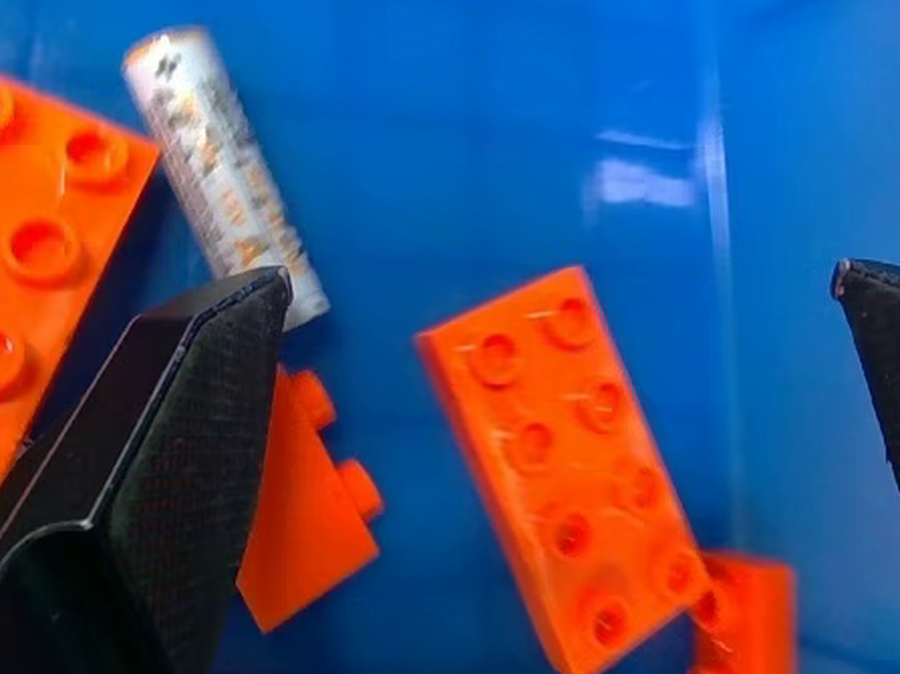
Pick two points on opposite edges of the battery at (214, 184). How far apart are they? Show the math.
Actual size ≈ 1.3 cm
Edge pixels: (180, 200), (264, 163)
Size in the image = sqrt((264 - 180)^2 + (200 - 163)^2) = 92 px
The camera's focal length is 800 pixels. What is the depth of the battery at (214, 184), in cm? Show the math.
Depth = focal length * actual size / size in the image = 800 * 1.3 / 92 = 11.3 cm
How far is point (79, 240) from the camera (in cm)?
9.8
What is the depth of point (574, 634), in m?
0.118
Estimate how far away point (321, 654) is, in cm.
11.3
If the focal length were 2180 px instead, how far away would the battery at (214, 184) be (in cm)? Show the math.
Depth = focal length * actual size / size in the image = 2180 * 1.3 / 92 = 30.8 cm
